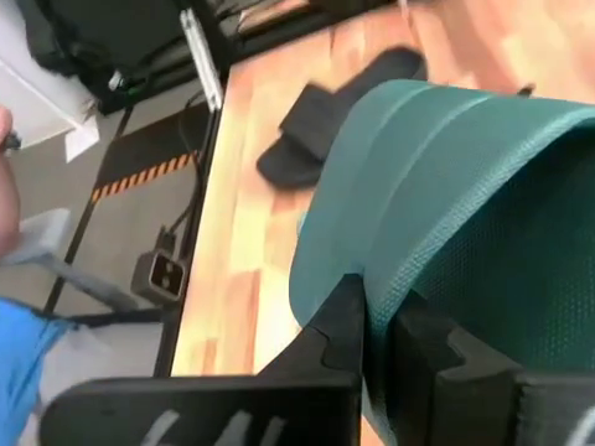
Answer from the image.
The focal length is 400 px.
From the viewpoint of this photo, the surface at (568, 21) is 438 mm away.
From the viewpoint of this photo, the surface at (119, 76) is 802 mm away.
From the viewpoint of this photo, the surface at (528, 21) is 467 mm away.
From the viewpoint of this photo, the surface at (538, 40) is 444 mm away.
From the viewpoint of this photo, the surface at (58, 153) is 3075 mm away.
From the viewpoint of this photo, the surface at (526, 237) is 126 mm away.
